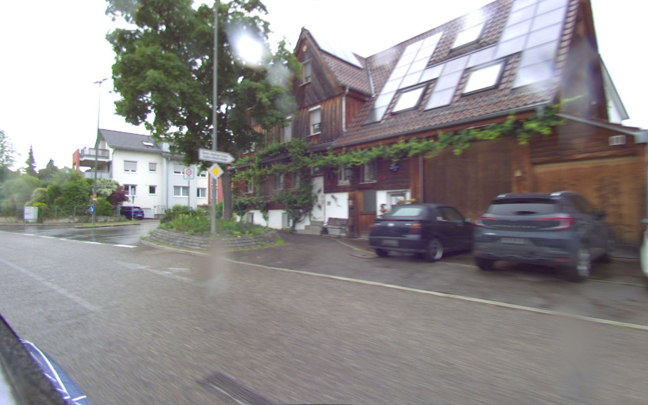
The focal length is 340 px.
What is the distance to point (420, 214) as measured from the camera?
7.68m

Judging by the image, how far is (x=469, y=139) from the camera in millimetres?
10453

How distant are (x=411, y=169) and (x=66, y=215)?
32.8m

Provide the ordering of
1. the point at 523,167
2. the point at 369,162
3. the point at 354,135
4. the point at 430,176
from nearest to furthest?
the point at 523,167, the point at 430,176, the point at 369,162, the point at 354,135

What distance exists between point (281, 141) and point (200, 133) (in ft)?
18.2

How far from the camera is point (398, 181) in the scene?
12.6 metres

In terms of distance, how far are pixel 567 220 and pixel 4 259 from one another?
14409 mm

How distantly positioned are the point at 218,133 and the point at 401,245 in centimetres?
963

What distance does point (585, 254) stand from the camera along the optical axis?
5.38m

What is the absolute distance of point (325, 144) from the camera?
608 inches

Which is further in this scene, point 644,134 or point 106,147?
point 106,147

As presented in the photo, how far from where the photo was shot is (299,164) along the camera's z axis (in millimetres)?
16093

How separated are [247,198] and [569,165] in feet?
50.8

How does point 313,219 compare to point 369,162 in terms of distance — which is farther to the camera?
point 313,219

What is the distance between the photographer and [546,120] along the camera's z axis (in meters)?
8.88

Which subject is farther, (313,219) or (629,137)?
(313,219)

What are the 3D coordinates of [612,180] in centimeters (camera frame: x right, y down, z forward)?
(728, -51, 836)

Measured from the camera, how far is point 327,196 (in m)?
15.6

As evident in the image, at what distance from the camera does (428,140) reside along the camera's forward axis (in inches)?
454

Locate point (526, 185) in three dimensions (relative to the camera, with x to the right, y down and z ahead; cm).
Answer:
(588, -43, 956)

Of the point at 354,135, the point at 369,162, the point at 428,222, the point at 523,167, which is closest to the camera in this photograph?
the point at 428,222

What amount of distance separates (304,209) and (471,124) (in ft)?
28.9

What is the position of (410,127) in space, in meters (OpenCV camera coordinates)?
(3.28, -2.55, 12.01)
